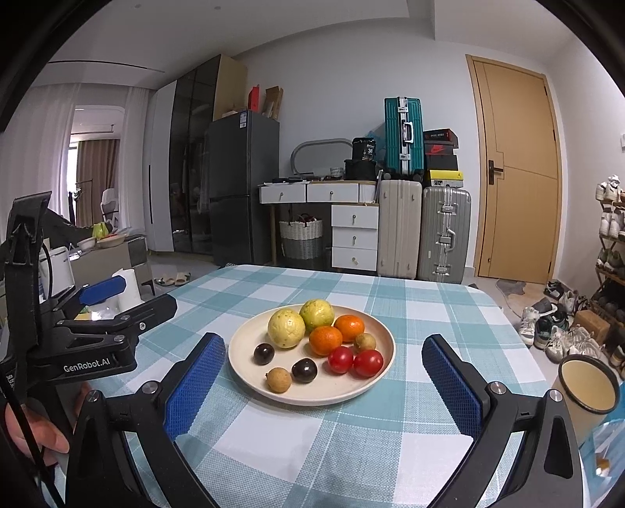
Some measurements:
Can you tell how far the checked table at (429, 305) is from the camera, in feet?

Around 1.3 feet.

